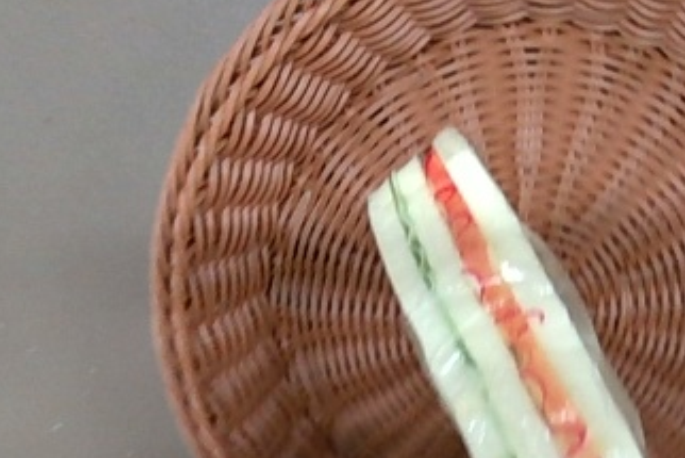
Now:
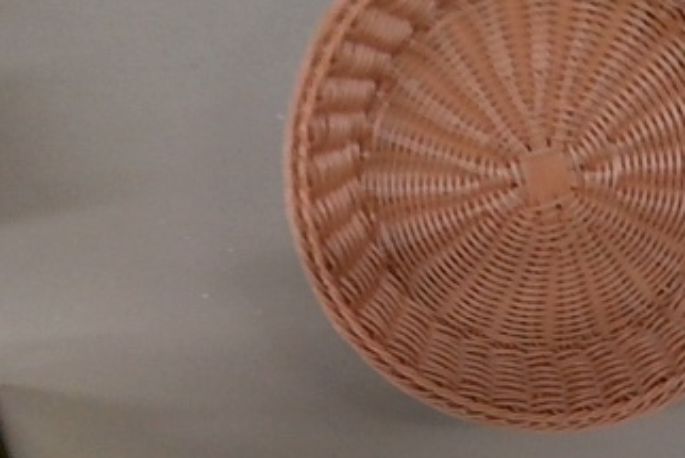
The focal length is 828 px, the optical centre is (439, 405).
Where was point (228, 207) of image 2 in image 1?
[90, 314]
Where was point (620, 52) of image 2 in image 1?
[641, 149]
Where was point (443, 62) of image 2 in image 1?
[391, 144]
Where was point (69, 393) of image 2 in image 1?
out of view
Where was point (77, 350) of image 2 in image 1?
out of view
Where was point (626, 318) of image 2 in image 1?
out of view
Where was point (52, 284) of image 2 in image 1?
out of view
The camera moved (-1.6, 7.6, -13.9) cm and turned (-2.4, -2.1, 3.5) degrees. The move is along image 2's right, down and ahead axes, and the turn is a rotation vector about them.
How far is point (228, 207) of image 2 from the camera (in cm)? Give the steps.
Same point in image 1: (90, 314)
Lens distortion: small
With the camera's turn undone = (90, 314) rotated by (2.4, 2.1, -3.5) degrees = (118, 301)
Parallax in x = 118 - 228 = -110 px
Pixels from centre = 118 - 439 = -321 px
Depth = (focal length × move right - pixels from centre × move ahead) / parallax = (828 × (-1.6) - (-321) × (-13.9)) / (-110) = (-1324.8 - 4461.9) / (-110) = -5786.7 / (-110) = 52.6 cm
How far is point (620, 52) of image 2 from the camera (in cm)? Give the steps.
Same point in image 1: (641, 149)
Lens distortion: small
With the camera's turn undone = (641, 149) rotated by (2.4, 2.1, -3.5) degrees = (659, 95)
Parallax in y = 95 - 52 = 43 px
Pixels from centre = 95 - 405 = -310 px
Depth = (focal length × move down - pixels from centre × move ahead) / parallax = (828 × 7.6 - (-310) × (-13.9)) / 43 = (6292.8 - 4309) / 43 = 1983.8 / 43 = 46.1 cm
